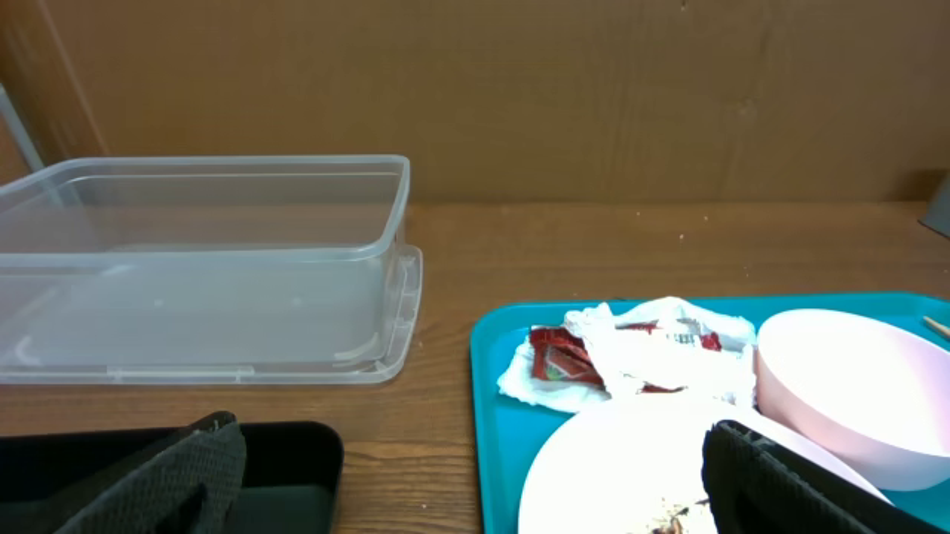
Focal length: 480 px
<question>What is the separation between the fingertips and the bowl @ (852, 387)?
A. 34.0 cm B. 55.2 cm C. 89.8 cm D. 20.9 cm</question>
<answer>A.</answer>
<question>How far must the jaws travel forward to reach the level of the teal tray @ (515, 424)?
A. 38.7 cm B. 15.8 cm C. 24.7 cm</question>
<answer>B.</answer>
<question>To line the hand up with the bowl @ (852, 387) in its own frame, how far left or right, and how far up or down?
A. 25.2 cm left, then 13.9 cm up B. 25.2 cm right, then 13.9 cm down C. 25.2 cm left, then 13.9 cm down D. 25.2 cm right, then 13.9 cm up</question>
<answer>B.</answer>
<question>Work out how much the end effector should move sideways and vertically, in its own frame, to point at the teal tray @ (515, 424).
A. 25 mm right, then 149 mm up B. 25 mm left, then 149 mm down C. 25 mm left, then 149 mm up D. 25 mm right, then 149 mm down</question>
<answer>D.</answer>
